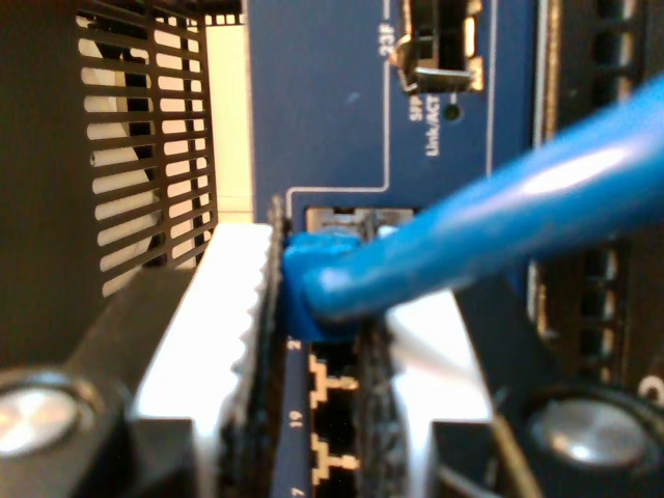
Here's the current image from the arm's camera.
A string stretched from pixel (220, 122) to pixel (211, 186) would measure 2 inches.
A string stretched from pixel (273, 186) to pixel (109, 125) would measure 11 inches.
A string stretched from pixel (432, 97) to pixel (220, 79) would measure 17 inches.
The range from the camera to pixel (220, 122) is 20 inches.
Of the two, pixel (273, 186) and pixel (109, 125), the one nearest the camera is pixel (273, 186).
The camera's distance to pixel (220, 79) comes out to 20 inches.
The distance between the lens and pixel (211, 186) is 19 inches.
In camera coordinates, pixel (432, 97) has a depth of 4 inches.
